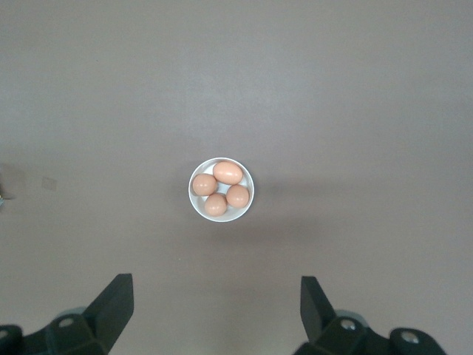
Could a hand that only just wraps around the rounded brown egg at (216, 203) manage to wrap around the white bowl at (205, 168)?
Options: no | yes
no
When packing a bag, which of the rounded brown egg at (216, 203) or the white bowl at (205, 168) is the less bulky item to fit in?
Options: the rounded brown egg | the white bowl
the rounded brown egg
